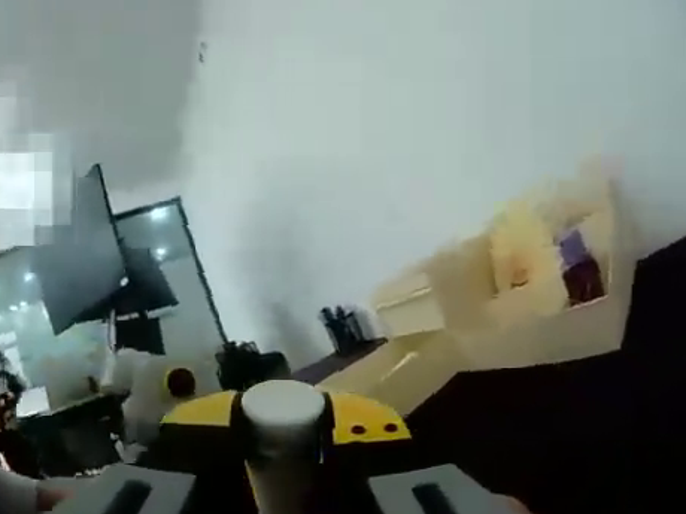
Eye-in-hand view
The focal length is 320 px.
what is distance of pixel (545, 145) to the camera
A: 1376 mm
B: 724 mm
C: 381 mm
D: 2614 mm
C

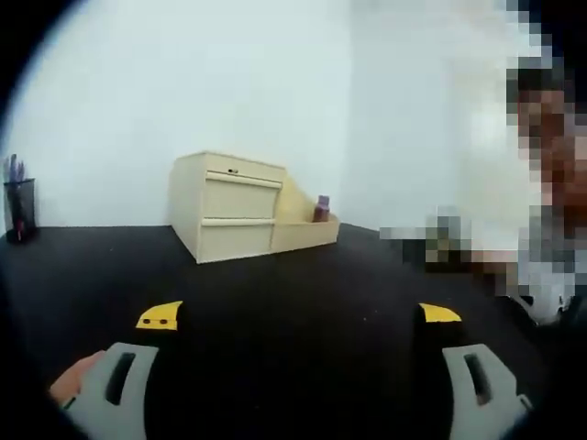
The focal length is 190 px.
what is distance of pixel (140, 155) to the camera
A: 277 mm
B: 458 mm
A

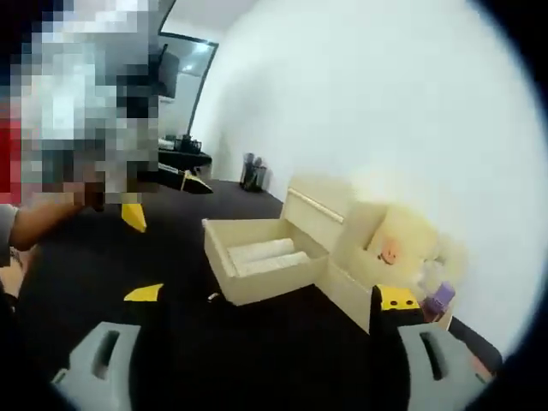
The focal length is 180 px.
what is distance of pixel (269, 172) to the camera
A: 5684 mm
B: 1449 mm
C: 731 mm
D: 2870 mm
C

